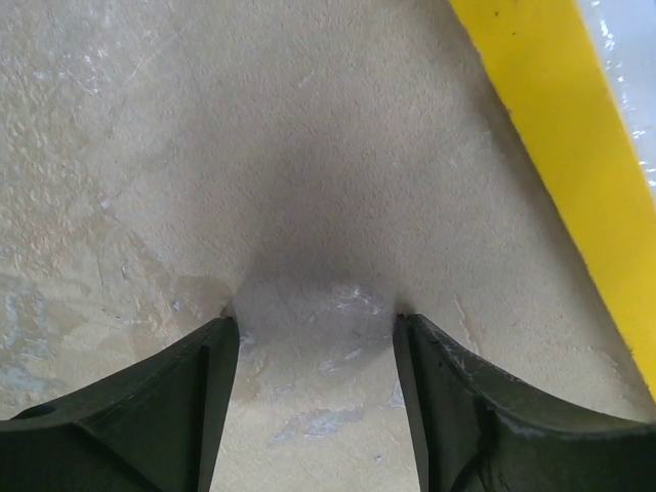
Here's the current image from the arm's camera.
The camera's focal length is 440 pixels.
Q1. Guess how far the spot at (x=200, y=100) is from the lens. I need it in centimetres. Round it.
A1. about 12 cm

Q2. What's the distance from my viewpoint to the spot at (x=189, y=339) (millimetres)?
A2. about 116 mm

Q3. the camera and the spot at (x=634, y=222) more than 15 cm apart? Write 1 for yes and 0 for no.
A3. 0

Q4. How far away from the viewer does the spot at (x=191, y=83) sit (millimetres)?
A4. about 114 mm

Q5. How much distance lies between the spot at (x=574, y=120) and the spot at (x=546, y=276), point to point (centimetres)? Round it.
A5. about 6 cm

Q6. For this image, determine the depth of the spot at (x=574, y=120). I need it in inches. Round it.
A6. about 4 in

